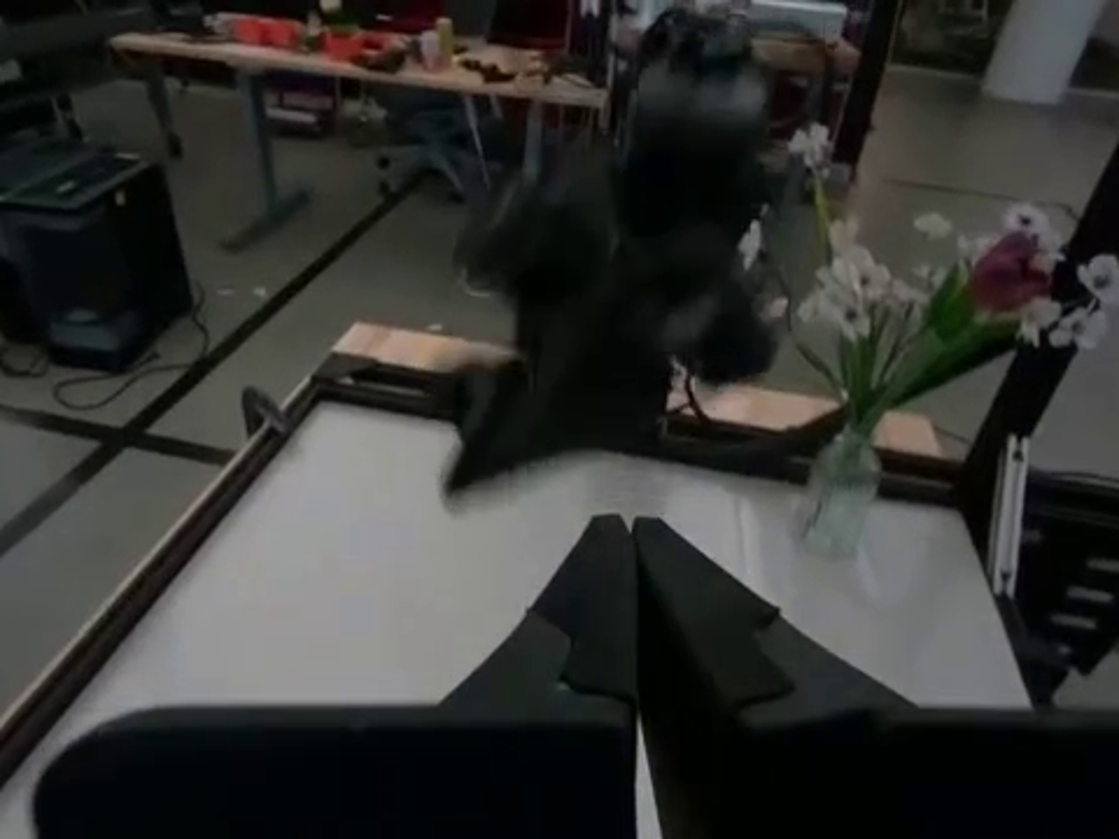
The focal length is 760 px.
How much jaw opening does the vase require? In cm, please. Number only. 6.1
